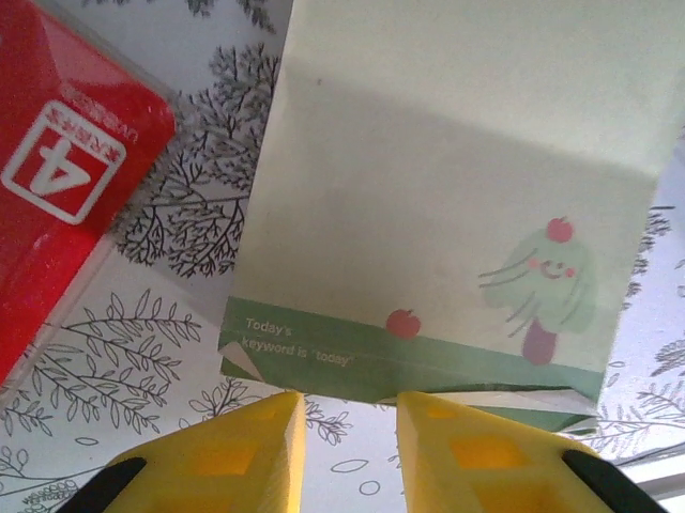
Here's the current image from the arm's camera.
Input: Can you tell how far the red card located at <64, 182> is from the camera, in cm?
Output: 9.1
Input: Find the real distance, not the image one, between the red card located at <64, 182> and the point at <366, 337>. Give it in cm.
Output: 7.5
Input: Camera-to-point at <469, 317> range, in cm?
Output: 9.3
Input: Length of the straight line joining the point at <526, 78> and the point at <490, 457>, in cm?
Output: 7.7
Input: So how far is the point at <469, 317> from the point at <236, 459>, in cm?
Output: 5.5
